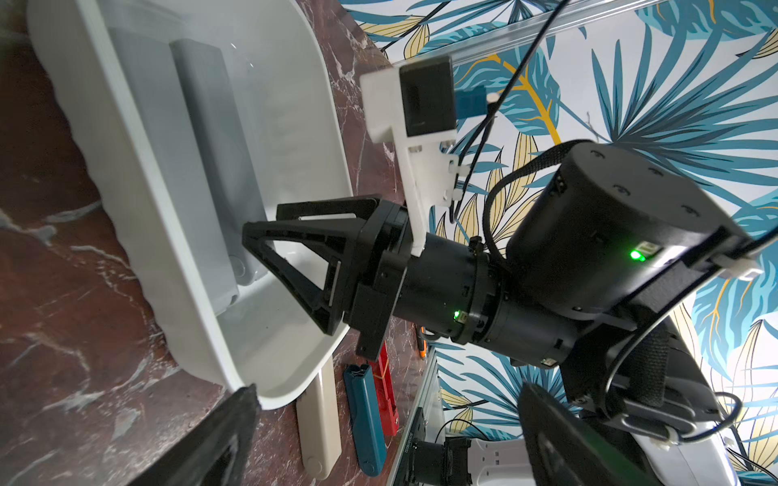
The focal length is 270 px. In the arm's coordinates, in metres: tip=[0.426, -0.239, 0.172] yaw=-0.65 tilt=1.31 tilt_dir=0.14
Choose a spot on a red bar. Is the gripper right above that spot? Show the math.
Red bar: at (382, 373)
Where the gripper would land: (125, 373)
Error right in the image ≈ 0.302 m
Error up in the image ≈ -0.038 m
Image right, in the arm's axes = (cos(yaw), sin(yaw)) = (cos(-0.65), sin(-0.65)) = (0.796, -0.605)
Image up, in the arm's axes = (-sin(yaw), cos(yaw)) = (0.605, 0.796)
Move = error right × image right + error up × image up = 0.302 × (0.796, -0.605) + (-0.038) × (0.605, 0.796) = (0.217, -0.213) m
Target = tip + move = (0.426, -0.239) + (0.217, -0.213) = (0.643, -0.452) m
Distance to move = √(0.217² + (-0.213)²) = 0.304 m
Lined up (within 0.02 m)? 0.304 ≥ 0.02, so no
